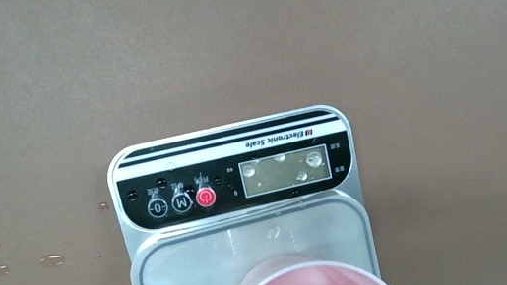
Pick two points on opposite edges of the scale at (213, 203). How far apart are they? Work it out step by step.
Physical span ≈ 14.3 cm
Opposite edges: (130, 258), (362, 203)
Span in the image = √((362 - 130)² + (258 - 203)²) = 238 px
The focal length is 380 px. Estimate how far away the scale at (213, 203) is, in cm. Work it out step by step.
Distance = focal length · physical span / span in the image = 380 · 14.3 / 238 = 22.8 cm
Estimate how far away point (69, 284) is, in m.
0.247
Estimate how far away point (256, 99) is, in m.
0.241
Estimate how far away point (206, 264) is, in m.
0.222
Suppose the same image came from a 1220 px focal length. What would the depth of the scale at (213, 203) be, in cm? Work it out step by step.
Distance = focal length · physical span / span in the image = 1220 · 14.3 / 238 = 73.3 cm
